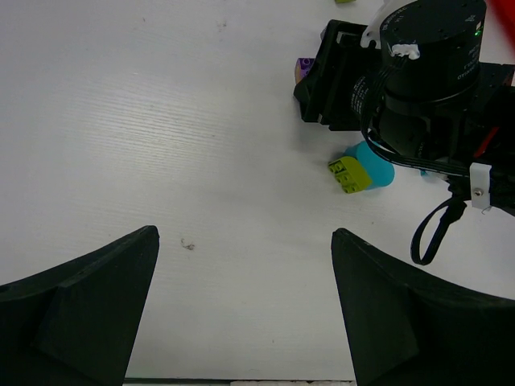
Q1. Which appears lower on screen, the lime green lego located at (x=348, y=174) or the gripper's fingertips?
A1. The gripper's fingertips.

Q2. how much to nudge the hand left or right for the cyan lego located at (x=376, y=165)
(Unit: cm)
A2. 15.3cm right.

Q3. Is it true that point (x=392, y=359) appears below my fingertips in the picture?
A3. Yes.

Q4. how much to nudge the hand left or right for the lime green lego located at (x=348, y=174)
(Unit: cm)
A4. 11.6cm right.

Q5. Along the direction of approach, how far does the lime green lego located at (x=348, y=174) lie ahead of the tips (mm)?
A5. 177mm.

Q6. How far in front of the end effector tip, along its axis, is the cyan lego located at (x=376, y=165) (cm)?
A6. 19.0cm.

